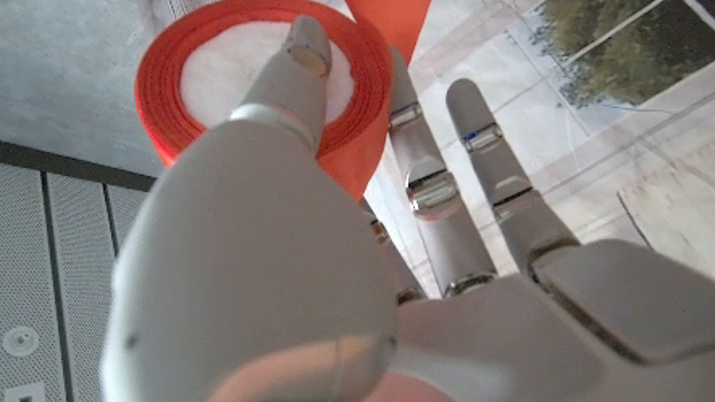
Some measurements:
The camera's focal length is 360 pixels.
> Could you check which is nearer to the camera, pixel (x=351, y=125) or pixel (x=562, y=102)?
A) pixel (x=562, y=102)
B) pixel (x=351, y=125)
B
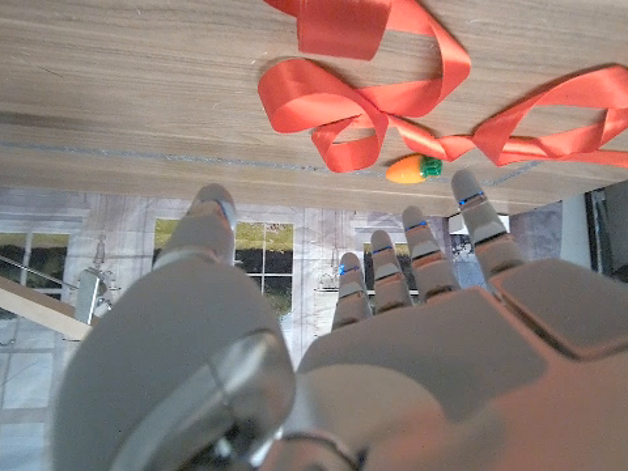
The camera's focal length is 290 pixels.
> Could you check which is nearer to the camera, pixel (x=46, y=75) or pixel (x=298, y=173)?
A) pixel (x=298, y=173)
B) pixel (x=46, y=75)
B
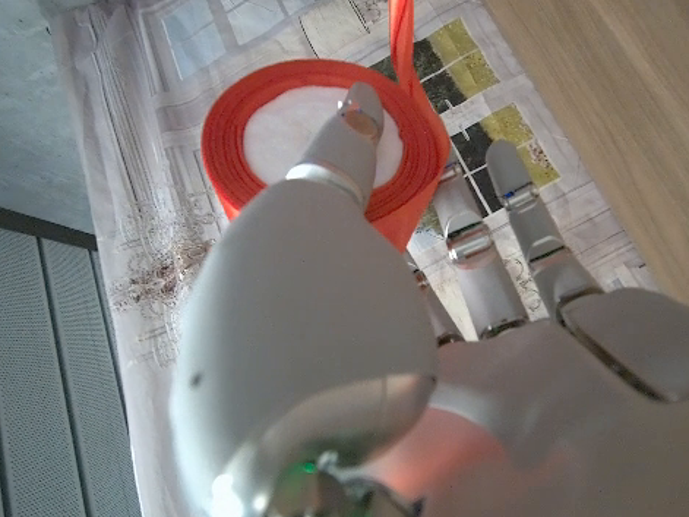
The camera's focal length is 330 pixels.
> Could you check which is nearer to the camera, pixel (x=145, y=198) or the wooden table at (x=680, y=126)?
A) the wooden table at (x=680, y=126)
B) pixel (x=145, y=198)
A
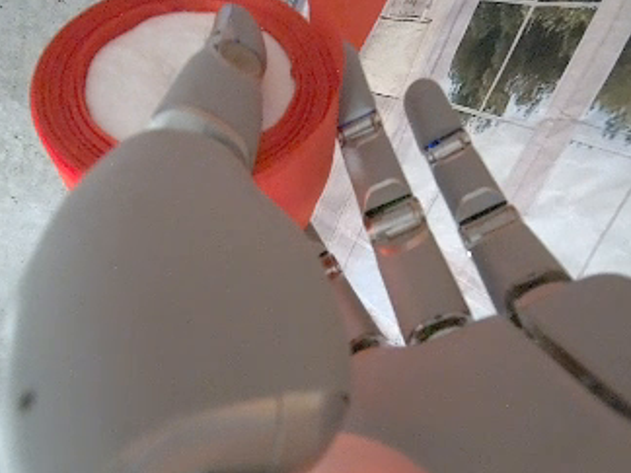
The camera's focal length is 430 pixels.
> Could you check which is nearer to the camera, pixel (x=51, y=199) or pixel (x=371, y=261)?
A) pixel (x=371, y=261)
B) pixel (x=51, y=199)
A
